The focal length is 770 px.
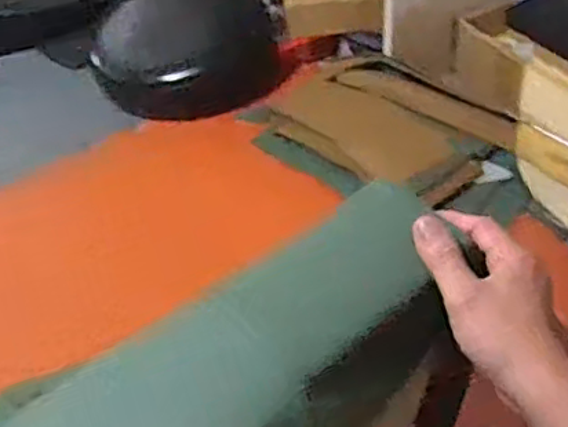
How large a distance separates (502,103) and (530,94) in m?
0.232

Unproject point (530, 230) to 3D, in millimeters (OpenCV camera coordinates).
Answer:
(370, 26, 1123)

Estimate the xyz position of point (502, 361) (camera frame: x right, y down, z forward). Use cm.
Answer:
(13.4, 9.0, 46.2)

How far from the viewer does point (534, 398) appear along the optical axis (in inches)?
17.78

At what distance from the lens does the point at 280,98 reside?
1348 millimetres

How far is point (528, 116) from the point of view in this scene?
1089 mm

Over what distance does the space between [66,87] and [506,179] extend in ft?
2.657

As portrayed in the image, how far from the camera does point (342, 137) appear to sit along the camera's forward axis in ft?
4.138

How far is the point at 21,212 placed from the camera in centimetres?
127.2

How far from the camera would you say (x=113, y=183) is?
1.280 meters

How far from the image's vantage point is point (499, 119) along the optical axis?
117.6 cm

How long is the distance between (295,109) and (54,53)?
1.727ft

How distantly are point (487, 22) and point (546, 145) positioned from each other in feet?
0.996

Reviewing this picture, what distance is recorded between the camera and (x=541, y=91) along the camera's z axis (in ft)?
3.414

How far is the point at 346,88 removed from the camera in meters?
1.276

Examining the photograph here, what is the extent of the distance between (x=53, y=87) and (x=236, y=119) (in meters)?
0.360

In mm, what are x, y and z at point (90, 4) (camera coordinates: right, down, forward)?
(-357, -392, 1472)
